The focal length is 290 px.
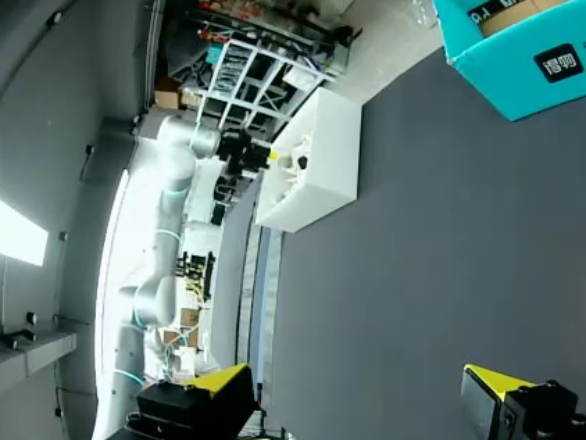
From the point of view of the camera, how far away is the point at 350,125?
74.4cm

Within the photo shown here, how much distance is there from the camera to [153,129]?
4.72m

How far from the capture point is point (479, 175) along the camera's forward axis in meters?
0.38

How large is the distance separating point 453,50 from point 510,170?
0.619ft

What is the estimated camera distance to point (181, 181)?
2.769 ft

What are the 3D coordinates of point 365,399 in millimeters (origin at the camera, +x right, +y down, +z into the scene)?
(132, 354, 486)

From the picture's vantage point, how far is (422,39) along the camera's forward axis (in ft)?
6.16

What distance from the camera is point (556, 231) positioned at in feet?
0.80

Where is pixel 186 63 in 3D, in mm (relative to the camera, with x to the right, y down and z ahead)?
(-1388, -1928, 3054)

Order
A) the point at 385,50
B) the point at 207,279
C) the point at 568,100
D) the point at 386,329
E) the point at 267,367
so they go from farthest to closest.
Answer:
the point at 207,279, the point at 385,50, the point at 267,367, the point at 386,329, the point at 568,100

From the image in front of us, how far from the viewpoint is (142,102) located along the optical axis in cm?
446.0

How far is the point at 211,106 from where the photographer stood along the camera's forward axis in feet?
15.45

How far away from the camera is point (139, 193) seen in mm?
4504

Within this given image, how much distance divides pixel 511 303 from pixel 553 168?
0.628ft

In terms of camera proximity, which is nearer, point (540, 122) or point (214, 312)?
point (540, 122)

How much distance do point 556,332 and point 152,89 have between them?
5.57 m

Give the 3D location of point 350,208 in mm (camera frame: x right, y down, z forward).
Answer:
(141, -28, 709)

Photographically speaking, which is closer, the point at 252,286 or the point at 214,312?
the point at 252,286

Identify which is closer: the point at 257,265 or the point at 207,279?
the point at 257,265

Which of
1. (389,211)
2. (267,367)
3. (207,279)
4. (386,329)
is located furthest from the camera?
(207,279)

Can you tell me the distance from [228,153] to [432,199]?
2.027ft

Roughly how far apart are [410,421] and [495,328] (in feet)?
0.73

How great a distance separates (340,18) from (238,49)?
1.98 meters
